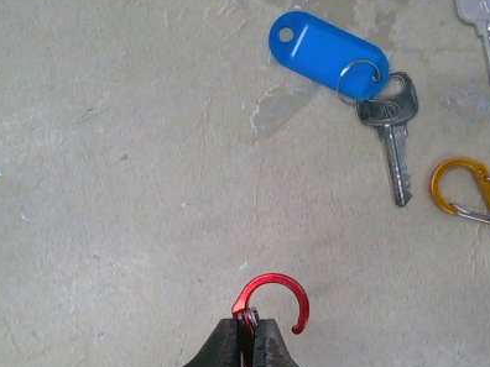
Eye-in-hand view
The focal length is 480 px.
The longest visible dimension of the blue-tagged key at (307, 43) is 4.9 cm.
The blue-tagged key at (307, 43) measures 2.2 cm across.
